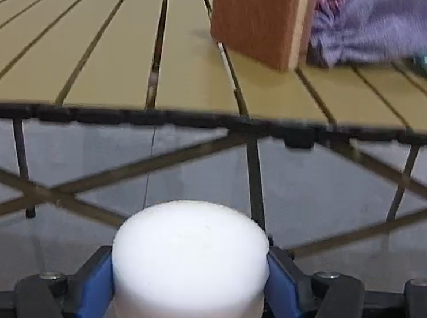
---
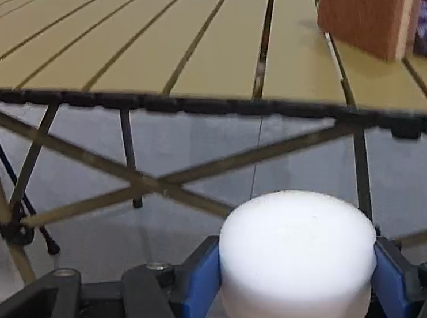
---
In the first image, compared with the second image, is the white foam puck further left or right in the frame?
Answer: left
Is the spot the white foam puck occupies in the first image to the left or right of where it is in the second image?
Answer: left
